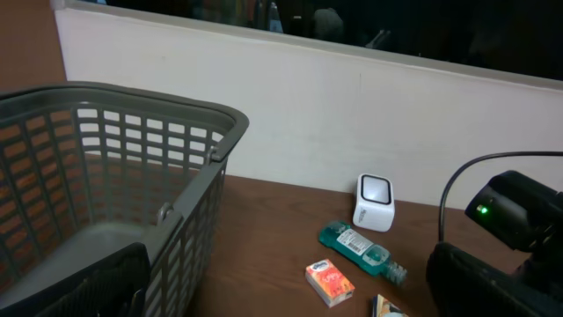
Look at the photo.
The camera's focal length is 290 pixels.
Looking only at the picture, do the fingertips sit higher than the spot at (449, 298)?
Yep.
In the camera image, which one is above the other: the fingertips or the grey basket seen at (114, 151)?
The grey basket seen at (114, 151).
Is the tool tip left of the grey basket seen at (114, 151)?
Nope.
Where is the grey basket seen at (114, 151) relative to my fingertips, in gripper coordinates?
Left: 10.5 in; down: 4.5 in; forward: 13.3 in.
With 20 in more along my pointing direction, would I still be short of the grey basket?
Nope.
